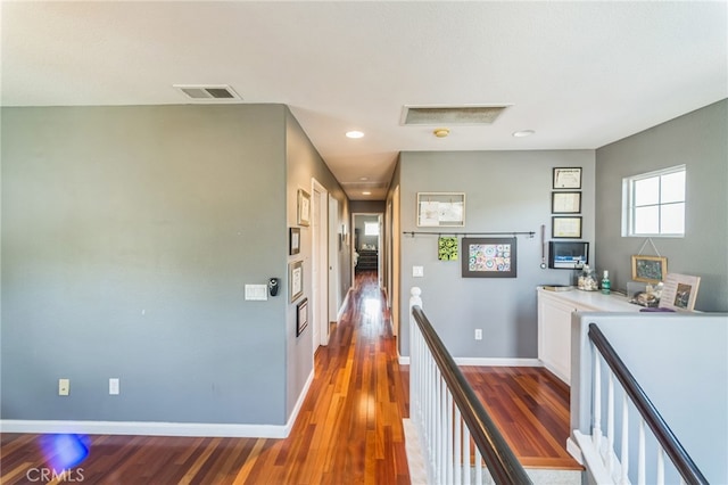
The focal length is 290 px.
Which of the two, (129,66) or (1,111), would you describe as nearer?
(129,66)

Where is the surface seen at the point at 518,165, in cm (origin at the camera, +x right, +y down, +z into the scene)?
(173, -86, 331)

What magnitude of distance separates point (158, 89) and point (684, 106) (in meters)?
3.72

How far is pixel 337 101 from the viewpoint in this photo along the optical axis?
209cm

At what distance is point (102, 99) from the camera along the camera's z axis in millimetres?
2094

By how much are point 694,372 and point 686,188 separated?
1.39 meters

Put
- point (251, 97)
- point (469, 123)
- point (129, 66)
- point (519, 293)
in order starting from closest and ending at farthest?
point (129, 66), point (251, 97), point (469, 123), point (519, 293)

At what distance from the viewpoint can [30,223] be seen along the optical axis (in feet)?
7.25

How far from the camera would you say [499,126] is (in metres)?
2.59

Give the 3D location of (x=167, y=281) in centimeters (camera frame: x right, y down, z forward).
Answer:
(-146, 29, 220)

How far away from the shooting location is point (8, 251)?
7.25 feet

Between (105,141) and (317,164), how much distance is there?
1810 millimetres

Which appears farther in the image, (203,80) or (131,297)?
(131,297)

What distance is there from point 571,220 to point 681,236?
97cm

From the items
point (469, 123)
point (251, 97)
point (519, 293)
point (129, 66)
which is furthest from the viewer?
point (519, 293)

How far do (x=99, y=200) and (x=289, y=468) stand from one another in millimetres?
2336

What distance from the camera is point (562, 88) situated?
74.9 inches

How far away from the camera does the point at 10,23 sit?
135cm

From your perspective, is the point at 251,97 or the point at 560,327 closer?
the point at 251,97

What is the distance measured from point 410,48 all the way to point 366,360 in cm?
313

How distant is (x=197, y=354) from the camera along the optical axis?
7.20 ft

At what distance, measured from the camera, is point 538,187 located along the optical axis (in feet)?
10.8

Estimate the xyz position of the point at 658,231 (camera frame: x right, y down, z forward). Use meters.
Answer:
(2.63, -0.10, 2.63)
